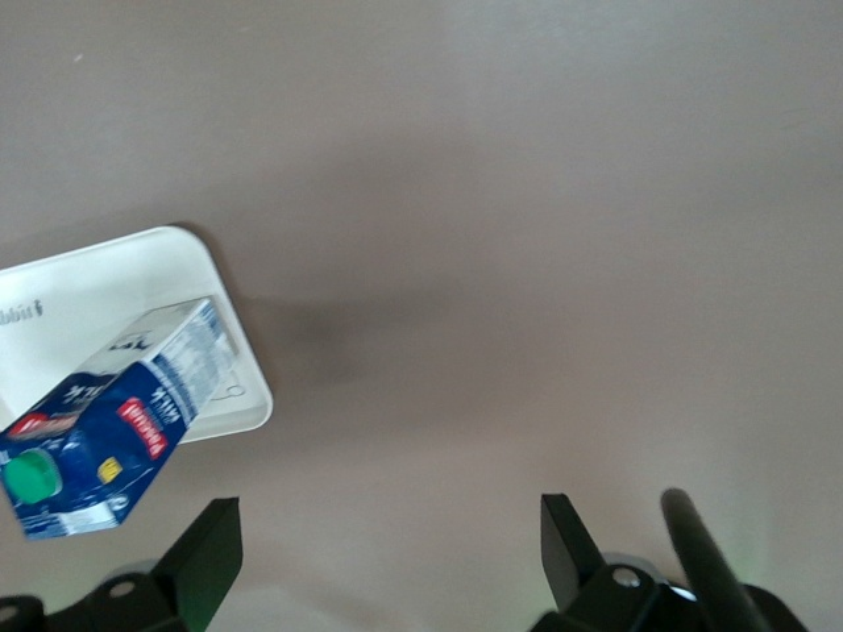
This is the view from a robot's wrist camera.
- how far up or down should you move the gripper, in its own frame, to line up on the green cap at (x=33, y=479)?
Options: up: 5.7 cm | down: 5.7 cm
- down: 5.7 cm
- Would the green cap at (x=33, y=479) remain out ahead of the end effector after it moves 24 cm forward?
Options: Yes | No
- No
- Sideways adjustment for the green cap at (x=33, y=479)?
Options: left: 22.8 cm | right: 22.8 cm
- left: 22.8 cm
